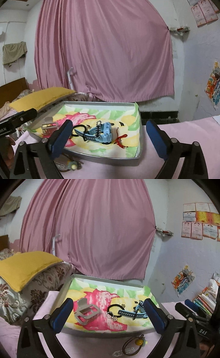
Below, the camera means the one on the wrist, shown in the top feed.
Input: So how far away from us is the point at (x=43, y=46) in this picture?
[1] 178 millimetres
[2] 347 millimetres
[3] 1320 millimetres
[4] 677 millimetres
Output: [3]
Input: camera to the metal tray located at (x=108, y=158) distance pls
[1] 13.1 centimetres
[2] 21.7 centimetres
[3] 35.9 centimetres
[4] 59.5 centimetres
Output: [1]
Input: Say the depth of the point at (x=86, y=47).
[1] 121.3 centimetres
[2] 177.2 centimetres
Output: [1]
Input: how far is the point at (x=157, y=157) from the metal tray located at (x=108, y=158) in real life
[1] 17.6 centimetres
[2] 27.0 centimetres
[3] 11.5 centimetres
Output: [3]
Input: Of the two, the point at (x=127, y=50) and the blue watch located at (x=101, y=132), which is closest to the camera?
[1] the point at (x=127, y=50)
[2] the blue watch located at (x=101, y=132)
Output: [2]
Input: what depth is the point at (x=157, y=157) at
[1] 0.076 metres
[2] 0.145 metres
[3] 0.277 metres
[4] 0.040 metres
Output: [2]
